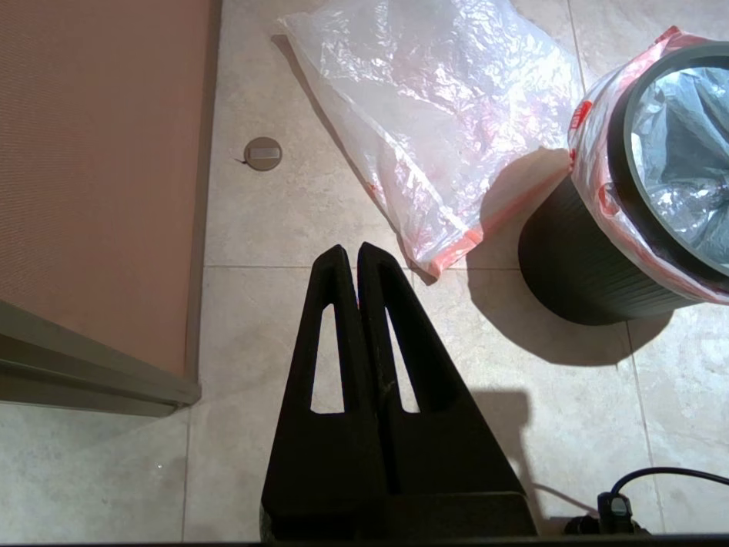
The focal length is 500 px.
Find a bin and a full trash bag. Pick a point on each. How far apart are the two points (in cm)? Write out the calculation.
Bin: at (573, 266), depth ≈ 62.1 cm
Full trash bag: at (700, 193), depth ≈ 59.5 cm
Difference in the image plane ≈ 16.6 cm
Depth difference = 62.1 − 59.5 = 2.6 cm
Straight-line distance = √(difference in the image plane² + depth difference²) = √(16.6² + 2.6²) = 16.8 cm
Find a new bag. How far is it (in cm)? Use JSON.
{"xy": [439, 115], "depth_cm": 77.8}
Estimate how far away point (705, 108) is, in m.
0.530
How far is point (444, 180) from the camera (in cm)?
76.2
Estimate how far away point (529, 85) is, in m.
0.793
